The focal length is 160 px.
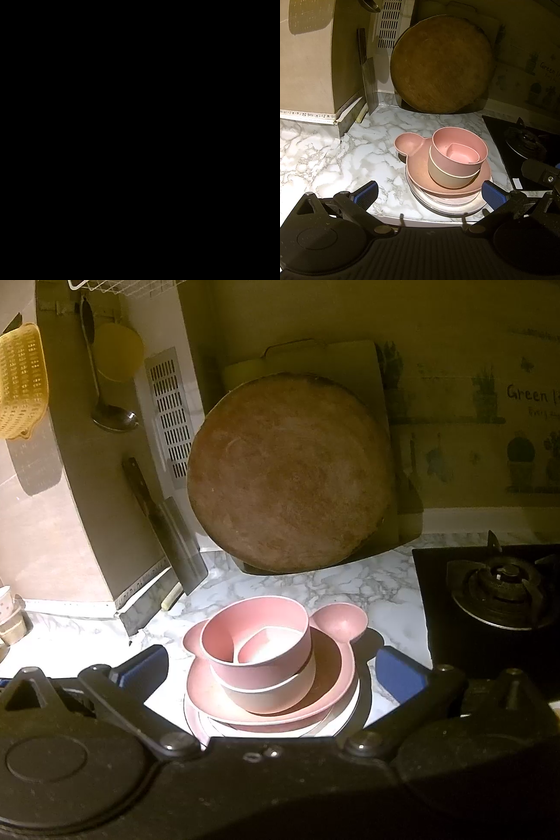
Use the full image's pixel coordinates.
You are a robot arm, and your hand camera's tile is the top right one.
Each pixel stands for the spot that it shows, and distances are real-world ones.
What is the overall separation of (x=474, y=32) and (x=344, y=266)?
58.2 cm

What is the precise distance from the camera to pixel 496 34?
1.626 ft

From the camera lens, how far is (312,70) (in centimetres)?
31.1

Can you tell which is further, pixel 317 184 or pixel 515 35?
pixel 515 35

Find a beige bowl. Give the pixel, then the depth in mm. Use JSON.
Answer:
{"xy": [449, 179], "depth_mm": 293}

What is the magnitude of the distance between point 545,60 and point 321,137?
98.6cm

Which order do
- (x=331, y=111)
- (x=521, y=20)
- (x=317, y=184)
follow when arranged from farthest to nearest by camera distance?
(x=521, y=20) → (x=331, y=111) → (x=317, y=184)

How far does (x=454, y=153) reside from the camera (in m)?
0.345

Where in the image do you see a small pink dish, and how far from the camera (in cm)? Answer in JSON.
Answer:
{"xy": [462, 154], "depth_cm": 34.4}

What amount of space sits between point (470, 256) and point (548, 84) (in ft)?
3.029

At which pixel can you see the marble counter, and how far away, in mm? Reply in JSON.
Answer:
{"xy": [324, 151], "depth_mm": 379}

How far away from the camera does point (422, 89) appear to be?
538 mm

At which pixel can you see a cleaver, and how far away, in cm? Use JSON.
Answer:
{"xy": [369, 84], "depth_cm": 51.1}

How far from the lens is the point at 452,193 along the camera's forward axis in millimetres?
308

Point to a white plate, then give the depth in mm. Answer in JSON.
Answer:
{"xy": [453, 207], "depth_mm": 299}

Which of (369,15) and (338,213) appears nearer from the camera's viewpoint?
(338,213)

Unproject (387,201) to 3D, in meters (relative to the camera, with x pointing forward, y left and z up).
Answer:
(0.304, 0.066, -0.122)

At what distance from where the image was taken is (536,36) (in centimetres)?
48.0

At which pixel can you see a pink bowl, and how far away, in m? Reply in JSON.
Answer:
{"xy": [453, 148], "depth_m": 0.347}

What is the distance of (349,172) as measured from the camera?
0.344m

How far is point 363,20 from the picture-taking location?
0.380m

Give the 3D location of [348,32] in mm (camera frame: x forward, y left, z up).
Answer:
(323, 193, 281)
